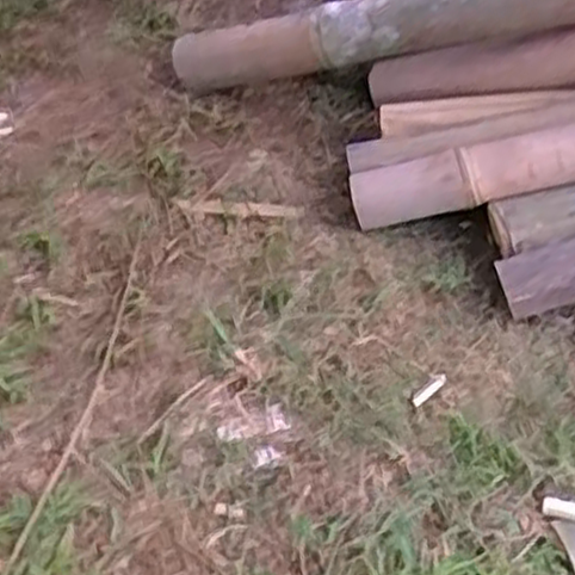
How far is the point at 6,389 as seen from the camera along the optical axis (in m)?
0.757

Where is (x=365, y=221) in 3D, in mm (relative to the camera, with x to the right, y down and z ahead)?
(74, -63, 877)

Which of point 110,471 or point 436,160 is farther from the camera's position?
point 436,160

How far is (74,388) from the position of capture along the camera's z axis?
2.503ft

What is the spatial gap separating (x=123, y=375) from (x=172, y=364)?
0.041 m

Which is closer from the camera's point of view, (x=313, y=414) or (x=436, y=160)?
(x=313, y=414)

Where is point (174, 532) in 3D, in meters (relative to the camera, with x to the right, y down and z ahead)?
(-0.080, 0.175, 0.680)

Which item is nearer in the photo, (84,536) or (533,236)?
(84,536)

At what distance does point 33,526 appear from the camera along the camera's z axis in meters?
0.670

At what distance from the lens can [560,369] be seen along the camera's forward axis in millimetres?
789

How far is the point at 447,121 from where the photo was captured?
910 mm

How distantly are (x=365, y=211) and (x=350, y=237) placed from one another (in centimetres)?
3.2

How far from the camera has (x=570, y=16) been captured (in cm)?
85.9

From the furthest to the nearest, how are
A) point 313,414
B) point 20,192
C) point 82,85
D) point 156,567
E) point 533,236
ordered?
point 82,85
point 20,192
point 533,236
point 313,414
point 156,567

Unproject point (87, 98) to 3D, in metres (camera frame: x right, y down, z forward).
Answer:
(-0.226, -0.214, 1.049)

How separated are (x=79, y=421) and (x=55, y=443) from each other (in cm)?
2.4

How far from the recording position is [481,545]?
68.2 centimetres

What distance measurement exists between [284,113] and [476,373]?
15.93 inches

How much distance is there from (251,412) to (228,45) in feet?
1.467

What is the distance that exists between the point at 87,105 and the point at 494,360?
54.2 cm

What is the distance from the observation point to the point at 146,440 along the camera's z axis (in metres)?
0.732

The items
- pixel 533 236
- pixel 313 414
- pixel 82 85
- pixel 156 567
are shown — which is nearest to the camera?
pixel 156 567

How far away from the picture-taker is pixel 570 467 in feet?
2.362
